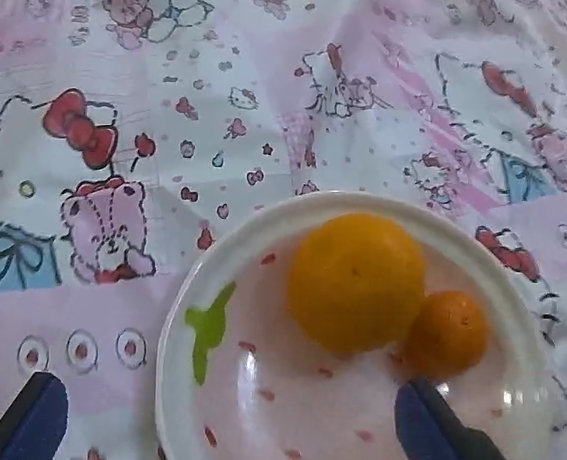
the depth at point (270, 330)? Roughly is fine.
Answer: It's roughly 22 cm from the lens.
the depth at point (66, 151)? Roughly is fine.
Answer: It's roughly 23 cm from the lens.
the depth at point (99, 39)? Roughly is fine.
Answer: It's roughly 29 cm from the lens.
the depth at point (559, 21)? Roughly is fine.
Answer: It's roughly 44 cm from the lens.
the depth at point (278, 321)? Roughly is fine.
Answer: It's roughly 23 cm from the lens.
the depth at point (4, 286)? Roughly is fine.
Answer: It's roughly 19 cm from the lens.
